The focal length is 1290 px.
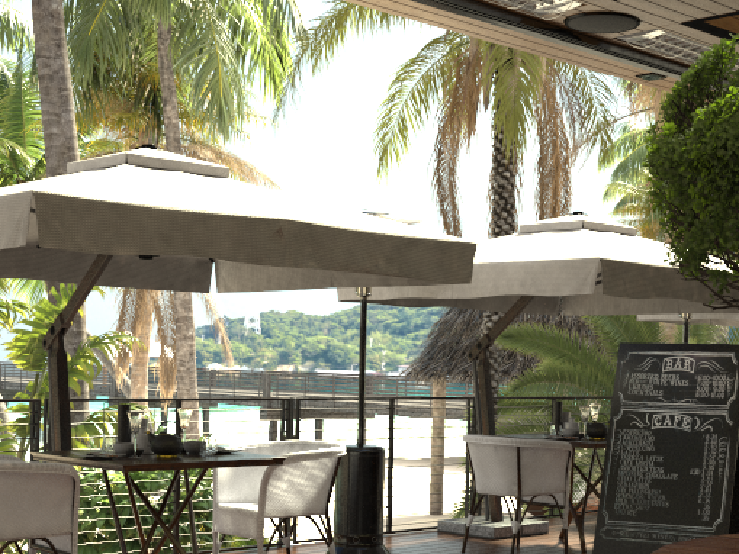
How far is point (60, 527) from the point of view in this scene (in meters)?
6.04

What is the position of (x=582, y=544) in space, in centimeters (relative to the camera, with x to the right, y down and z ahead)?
(142, 179, 844)

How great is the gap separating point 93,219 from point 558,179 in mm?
11256

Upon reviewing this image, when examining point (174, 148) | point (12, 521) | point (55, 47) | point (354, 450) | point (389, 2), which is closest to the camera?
point (12, 521)

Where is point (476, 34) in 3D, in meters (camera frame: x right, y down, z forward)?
(0.57, -1.27, 6.82)

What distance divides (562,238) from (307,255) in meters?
2.87

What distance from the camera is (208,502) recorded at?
522 inches

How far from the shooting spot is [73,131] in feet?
47.4

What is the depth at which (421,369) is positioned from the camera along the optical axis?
26410 mm

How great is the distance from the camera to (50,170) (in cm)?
1437

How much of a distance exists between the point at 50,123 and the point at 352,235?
9.04m

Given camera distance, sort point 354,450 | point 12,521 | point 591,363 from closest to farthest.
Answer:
point 12,521 → point 354,450 → point 591,363

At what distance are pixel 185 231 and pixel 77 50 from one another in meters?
20.3

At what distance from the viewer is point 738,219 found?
151 inches

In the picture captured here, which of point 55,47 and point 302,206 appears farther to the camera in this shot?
point 55,47

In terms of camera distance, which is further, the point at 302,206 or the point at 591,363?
the point at 591,363

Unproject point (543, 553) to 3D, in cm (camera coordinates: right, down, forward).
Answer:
(115, 183, 837)

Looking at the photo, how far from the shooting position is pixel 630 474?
706cm

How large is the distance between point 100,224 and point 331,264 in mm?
1164

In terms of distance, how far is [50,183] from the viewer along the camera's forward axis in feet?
19.0

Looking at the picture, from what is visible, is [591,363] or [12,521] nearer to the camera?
[12,521]

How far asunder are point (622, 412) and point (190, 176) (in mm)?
2732

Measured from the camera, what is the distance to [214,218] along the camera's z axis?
18.3 ft
